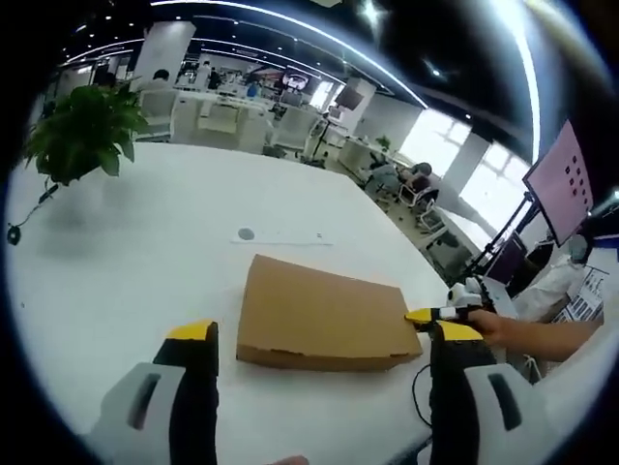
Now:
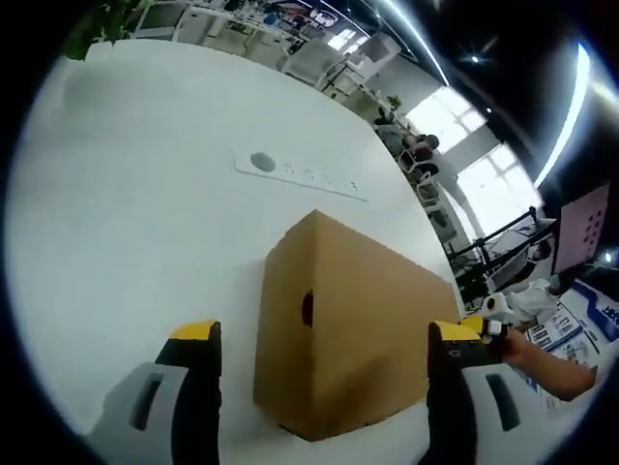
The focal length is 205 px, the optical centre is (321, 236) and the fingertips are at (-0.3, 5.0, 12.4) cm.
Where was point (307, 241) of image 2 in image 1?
[256, 276]
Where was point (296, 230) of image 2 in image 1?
[251, 271]
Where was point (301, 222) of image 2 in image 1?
[252, 265]
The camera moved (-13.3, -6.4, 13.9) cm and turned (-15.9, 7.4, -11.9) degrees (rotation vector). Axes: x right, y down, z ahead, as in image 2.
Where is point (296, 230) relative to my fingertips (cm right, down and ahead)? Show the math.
Same point in image 1: (251, 271)
Lens distortion: small
Corrected for the turn = (251, 271) rotated by (15.9, -7.4, 11.9) degrees = (220, 195)
Disparity in x = 220 - 296 = -76 px
Pixels from centre = 220 - 321 = -101 px
Depth = (focal length · move right - pixels from centre · move ahead) / disparity = (205 · (-13.3) - (-101) · 13.9) / (-76) = (-2726.5 - (-1403.9)) / (-76) = -1322.6 / (-76) = 17.4 cm
Right of the camera = (x - centre x) · depth / focal length = (296 - 321) · 17.4 / 205 = -2.1 cm
Down from the camera = (y - centre y) · depth / focal length = (230 - 236) · 17.4 / 205 = -0.5 cm
Offset = (right, down, depth) - fingertips = (-2.1, -0.5, 17.4) - (-0.3, 5.0, 12.4) = (-1.8, -5.5, 5.0) cm
If I closed now, would that point be between the fingertips? no
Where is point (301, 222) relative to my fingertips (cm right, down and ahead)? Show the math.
Same point in image 1: (252, 265)
Lens distortion: too large to triangulate
Depth ≈ 16.4 cm
Right of the camera = (x - centre x) · depth / focal length = (301 - 321) · 16.4 / 205 = -1.6 cm
Down from the camera = (y - centre y) · depth / focal length = (222 - 236) · 16.4 / 205 = -1.1 cm
Offset = (right, down, depth) - fingertips = (-1.6, -1.1, 16.4) - (-0.3, 5.0, 12.4) = (-1.3, -6.1, 4.0) cm
If I closed now, would that point be between the fingertips? no
